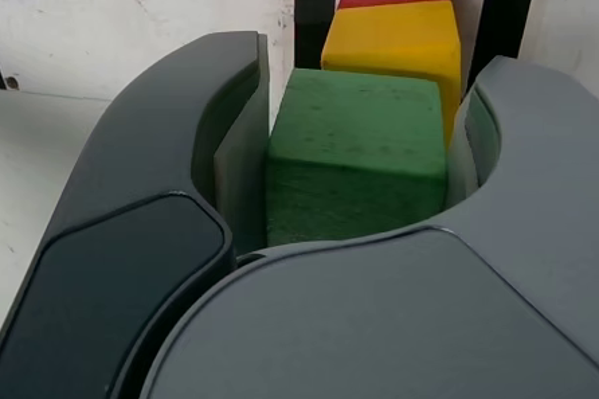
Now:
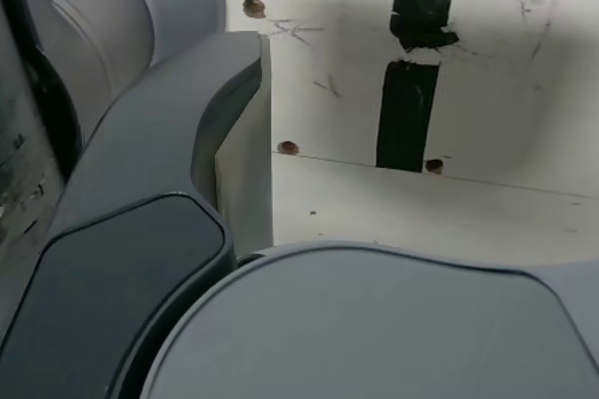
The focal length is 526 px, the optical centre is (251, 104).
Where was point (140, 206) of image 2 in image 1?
on the gripper
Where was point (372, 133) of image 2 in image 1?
out of view
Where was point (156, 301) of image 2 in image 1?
on the gripper
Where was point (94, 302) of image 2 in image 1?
on the gripper
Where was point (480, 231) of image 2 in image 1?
[66, 140]
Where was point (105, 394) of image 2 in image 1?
on the gripper
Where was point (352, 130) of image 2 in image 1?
out of view
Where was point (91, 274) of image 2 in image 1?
on the gripper
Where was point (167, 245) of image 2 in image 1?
on the gripper
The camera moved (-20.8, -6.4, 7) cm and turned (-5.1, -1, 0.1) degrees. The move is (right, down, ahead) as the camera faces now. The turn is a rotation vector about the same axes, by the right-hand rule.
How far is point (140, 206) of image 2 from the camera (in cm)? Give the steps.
Match in image 1: it moves with the camera, so can't triangulate
Depth ≈ 7.4 cm
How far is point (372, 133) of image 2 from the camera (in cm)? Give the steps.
Match in image 1: out of view, so can't triangulate
Depth ≈ 22.2 cm
